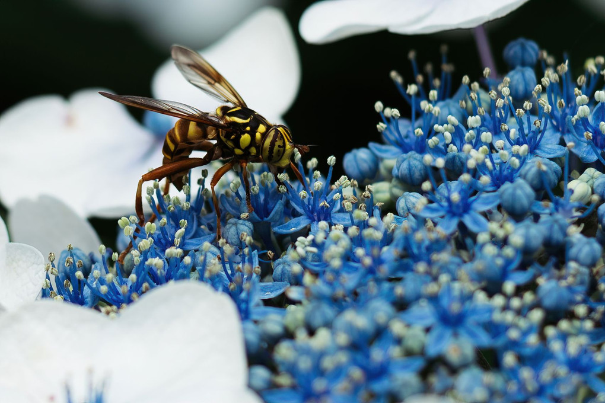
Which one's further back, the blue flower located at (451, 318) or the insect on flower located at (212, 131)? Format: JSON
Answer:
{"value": "insect on flower"}
